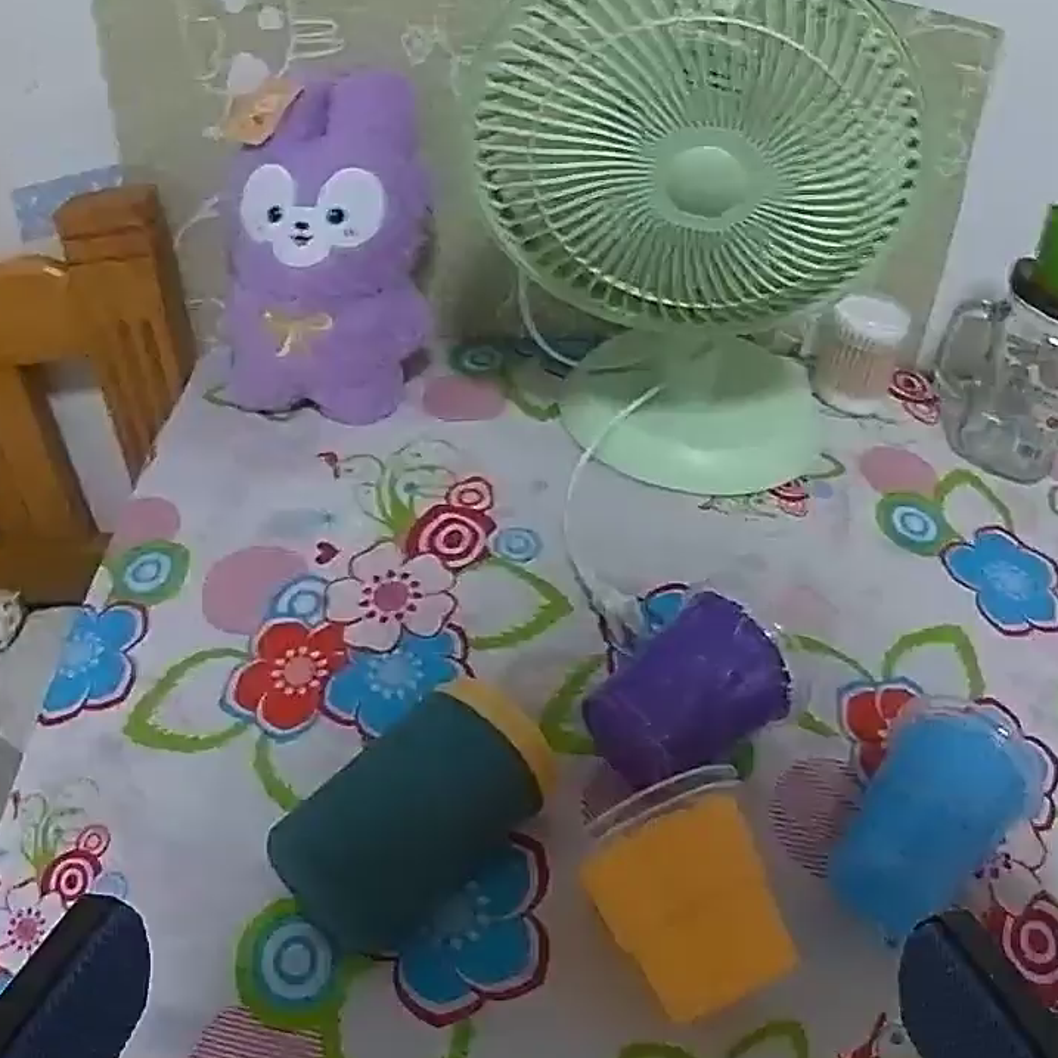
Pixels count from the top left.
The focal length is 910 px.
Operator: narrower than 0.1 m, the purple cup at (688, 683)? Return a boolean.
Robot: true
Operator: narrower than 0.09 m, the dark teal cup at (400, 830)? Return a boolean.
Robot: true
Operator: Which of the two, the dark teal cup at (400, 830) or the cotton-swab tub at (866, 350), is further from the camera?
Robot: cotton-swab tub
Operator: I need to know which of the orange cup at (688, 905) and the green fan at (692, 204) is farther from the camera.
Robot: green fan
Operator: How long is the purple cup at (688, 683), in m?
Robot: 0.088
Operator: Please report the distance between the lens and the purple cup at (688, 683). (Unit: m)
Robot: 0.366
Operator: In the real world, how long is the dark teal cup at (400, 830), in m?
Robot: 0.115
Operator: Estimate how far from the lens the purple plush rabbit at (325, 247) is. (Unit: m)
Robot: 0.500
